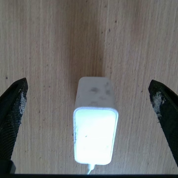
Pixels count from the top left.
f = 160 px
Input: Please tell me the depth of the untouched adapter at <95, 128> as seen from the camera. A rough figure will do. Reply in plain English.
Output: Measured from the camera, the untouched adapter at <95, 128> is 99 mm away.
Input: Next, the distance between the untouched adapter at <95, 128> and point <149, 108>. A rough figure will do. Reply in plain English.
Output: Straight-line distance, the untouched adapter at <95, 128> to point <149, 108>: 84 mm.
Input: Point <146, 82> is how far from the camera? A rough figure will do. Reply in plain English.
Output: From the viewpoint of this photo, point <146, 82> is 157 mm away.
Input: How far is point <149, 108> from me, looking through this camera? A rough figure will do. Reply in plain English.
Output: The depth of point <149, 108> is 163 mm.
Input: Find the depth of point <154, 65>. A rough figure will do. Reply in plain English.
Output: Point <154, 65> is at a depth of 154 mm.
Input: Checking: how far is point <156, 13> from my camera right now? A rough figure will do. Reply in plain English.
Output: The distance from the camera to point <156, 13> is 145 mm.
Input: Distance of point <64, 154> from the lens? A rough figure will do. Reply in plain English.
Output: The depth of point <64, 154> is 172 mm.
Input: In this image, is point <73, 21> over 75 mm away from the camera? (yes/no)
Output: yes
